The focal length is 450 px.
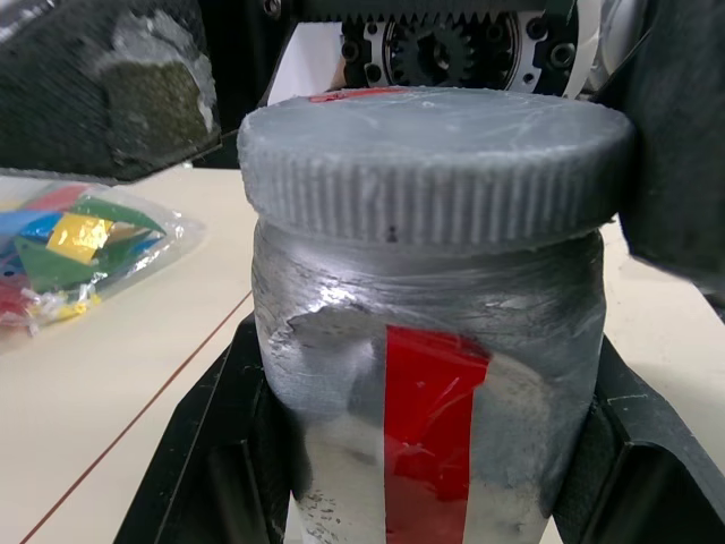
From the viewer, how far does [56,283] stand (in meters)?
0.33

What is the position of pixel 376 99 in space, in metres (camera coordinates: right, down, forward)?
(0.002, -0.026, 0.067)

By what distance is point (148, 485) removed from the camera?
0.06 metres

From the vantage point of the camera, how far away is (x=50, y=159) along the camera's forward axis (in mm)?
62

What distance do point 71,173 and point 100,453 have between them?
0.766ft

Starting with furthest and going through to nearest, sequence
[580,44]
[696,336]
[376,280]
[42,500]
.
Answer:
[696,336]
[42,500]
[580,44]
[376,280]

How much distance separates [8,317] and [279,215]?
354mm

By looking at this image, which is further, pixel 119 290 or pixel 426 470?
pixel 119 290

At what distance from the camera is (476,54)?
0.321 feet

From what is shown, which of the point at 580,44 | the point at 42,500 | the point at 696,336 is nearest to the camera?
the point at 580,44

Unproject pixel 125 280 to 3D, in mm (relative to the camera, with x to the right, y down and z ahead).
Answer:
(-197, 6, 368)

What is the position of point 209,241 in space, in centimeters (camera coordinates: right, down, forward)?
(-16.3, -3.4, 47.3)

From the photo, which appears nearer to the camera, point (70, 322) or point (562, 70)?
point (562, 70)

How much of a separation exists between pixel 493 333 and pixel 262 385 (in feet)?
0.11

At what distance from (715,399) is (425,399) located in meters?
0.28

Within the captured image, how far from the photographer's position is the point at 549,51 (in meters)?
0.10

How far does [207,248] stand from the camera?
0.46 m

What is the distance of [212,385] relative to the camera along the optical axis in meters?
0.07

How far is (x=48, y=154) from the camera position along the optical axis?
0.203 feet

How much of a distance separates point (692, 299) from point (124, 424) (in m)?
0.41

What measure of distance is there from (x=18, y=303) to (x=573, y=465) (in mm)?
376

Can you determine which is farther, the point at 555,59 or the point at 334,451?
the point at 555,59

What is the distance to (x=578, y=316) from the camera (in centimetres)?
5.6
